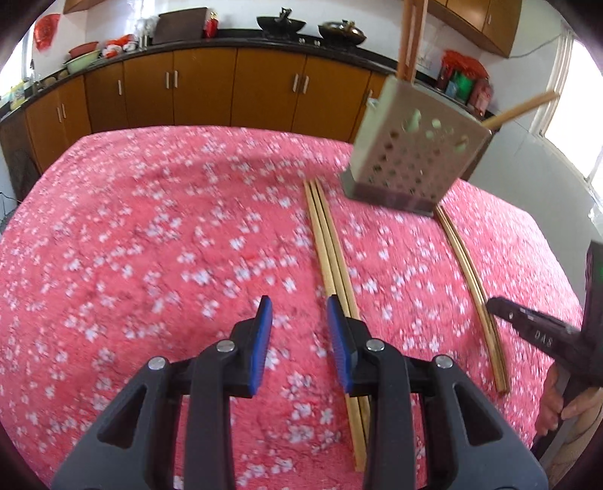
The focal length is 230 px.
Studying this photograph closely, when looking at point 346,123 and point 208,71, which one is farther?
point 346,123

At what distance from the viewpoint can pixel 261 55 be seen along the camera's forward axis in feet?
2.900

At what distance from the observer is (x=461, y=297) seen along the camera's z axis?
0.185m

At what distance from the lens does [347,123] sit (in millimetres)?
1231

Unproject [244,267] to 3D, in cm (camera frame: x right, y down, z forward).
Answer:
(-4.0, 1.5, 16.3)

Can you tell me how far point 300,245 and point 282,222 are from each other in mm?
28

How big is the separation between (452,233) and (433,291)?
4.26 inches

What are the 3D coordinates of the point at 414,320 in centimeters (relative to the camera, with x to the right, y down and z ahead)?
(9.1, 5.9, 16.1)

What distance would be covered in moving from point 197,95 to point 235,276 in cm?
133.5

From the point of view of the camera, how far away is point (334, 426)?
10.4 cm

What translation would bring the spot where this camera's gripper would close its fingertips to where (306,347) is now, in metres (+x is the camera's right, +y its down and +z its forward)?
(0.005, 0.029, 0.005)

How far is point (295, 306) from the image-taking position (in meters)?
0.152

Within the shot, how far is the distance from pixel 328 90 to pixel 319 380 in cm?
133.8

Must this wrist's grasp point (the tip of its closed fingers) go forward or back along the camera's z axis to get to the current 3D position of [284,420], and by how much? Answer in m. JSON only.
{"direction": "back", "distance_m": 0.028}

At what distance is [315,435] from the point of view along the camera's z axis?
3.90 inches

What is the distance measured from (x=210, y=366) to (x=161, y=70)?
58.50 inches

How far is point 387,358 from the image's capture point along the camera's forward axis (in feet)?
0.226

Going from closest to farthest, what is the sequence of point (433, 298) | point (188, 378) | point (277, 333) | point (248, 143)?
point (188, 378)
point (277, 333)
point (433, 298)
point (248, 143)

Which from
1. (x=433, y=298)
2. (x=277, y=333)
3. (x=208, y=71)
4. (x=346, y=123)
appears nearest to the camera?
(x=277, y=333)

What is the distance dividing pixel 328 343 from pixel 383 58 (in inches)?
77.59

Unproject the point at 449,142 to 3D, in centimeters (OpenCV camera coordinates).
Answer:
(14.9, -10.3, 17.9)

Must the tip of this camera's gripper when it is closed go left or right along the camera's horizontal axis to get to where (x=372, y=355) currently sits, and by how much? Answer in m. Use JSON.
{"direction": "right", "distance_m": 0.025}

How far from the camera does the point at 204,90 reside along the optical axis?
3.272 ft

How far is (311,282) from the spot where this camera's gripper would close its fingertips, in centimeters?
3.8

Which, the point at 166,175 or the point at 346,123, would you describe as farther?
the point at 346,123

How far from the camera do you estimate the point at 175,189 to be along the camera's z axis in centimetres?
19.9

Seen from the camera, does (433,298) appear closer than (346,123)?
Yes
